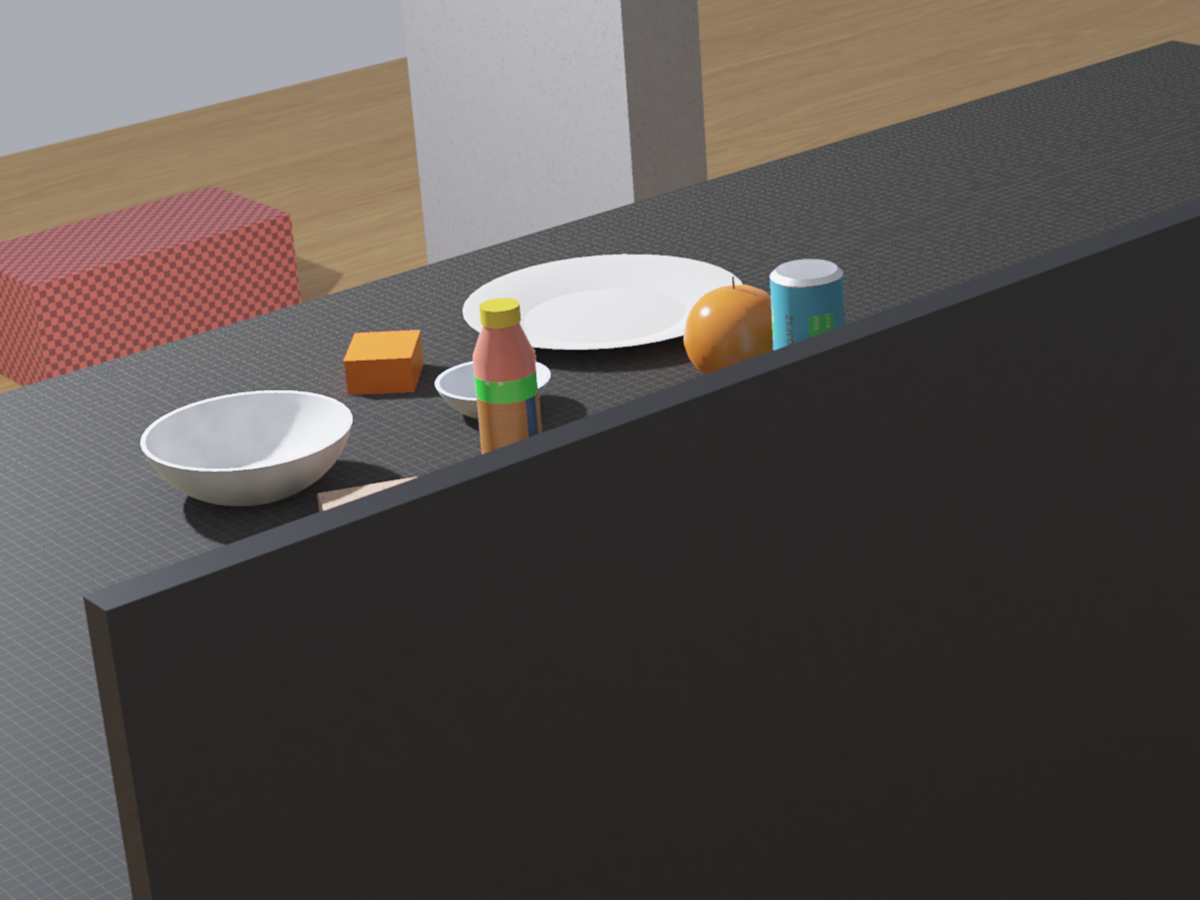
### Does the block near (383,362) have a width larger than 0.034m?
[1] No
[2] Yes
2

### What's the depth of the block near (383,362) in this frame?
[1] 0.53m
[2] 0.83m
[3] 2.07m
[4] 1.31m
3

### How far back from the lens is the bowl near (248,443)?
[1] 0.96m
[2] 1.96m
2

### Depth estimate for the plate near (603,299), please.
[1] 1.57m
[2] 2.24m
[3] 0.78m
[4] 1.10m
2

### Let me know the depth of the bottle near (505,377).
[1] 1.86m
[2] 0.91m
1

